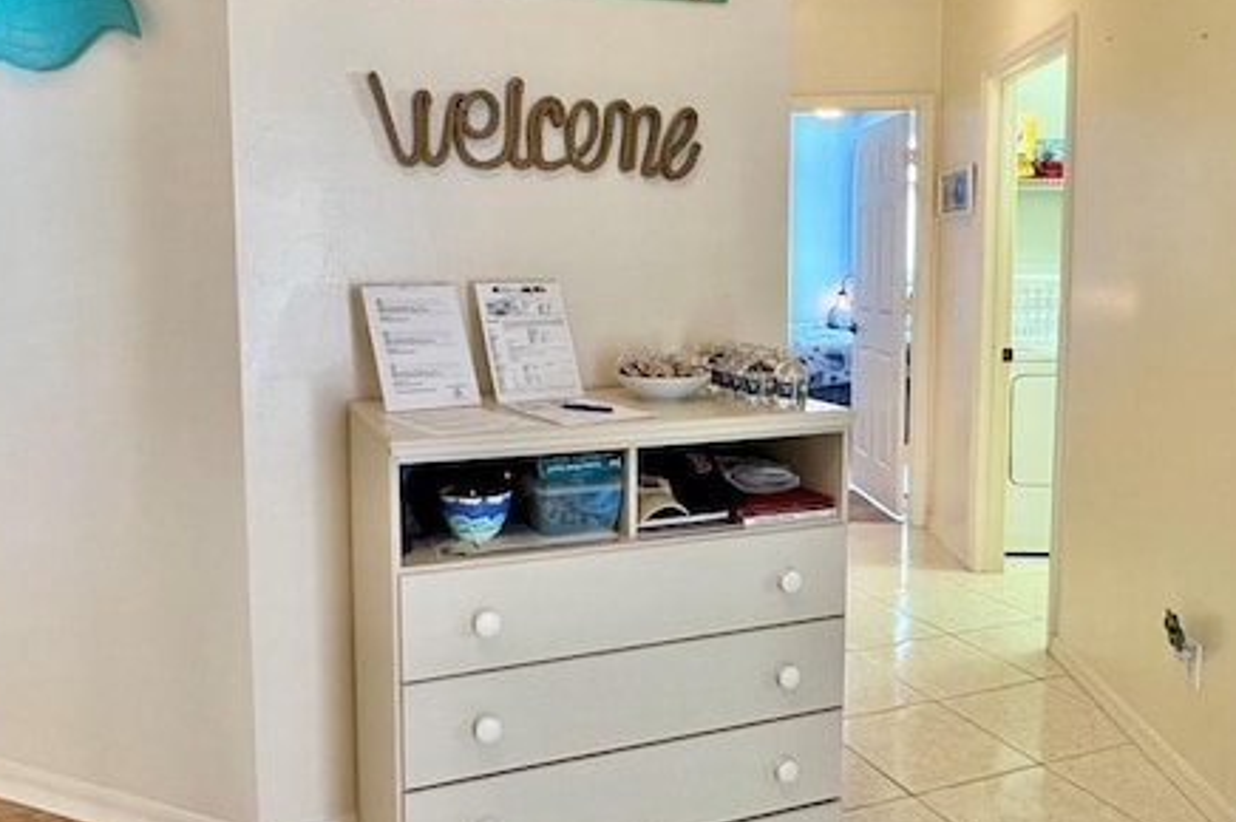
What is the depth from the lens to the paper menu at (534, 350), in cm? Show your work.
Opposite edges: (516, 281), (540, 402)
Real size across the line of sight ≈ 26.6 cm
Size in pixels = sqrt((540 - 516)^2 + (402 - 281)^2) = 123 px
Focal length ≈ 1000 px
Distance from the camera = focal length * real size / size in pixels = 1000 * 26.6 / 123 = 216.3 cm
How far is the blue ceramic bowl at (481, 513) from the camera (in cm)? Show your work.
Opposite edges: (441, 510), (511, 510)
Real size across the line of sight ≈ 12.6 cm
Size in pixels = 511 - 441 = 70 px
Distance from the camera = focal length * real size / size in pixels = 1000 * 12.6 / 70 = 180.0 cm
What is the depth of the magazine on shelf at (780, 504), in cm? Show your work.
Opposite edges: (736, 513), (833, 500)
Real size across the line of sight ≈ 19.2 cm
Size in pixels = sqrt((833 - 736)^2 + (513 - 500)^2) = 98 px
Distance from the camera = focal length * real size / size in pixels = 1000 * 19.2 / 98 = 195.9 cm
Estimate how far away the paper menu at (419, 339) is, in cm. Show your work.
Opposite edges: (407, 283), (433, 410)
Real size across the line of sight ≈ 26.5 cm
Size in pixels = sqrt((433 - 407)^2 + (410 - 283)^2) = 130 px
Distance from the camera = focal length * real size / size in pixels = 1000 * 26.5 / 130 = 203.8 cm
